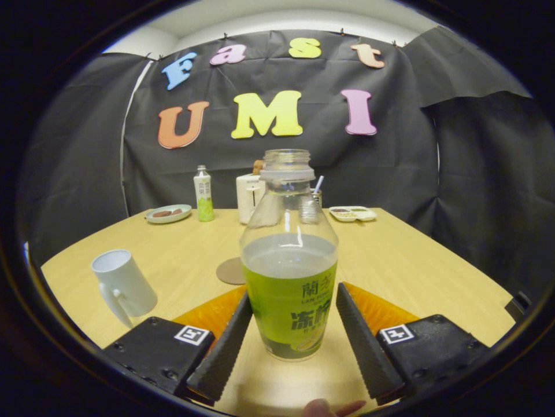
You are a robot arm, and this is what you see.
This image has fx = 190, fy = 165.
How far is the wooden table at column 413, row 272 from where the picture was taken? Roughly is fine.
Roughly 26 centimetres

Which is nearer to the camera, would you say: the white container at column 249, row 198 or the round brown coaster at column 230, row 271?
The round brown coaster

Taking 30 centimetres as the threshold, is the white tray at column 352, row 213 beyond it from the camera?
Yes

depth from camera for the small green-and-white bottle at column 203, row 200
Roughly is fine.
Roughly 62 centimetres

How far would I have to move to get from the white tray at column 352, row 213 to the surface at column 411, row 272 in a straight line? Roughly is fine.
Roughly 38 centimetres

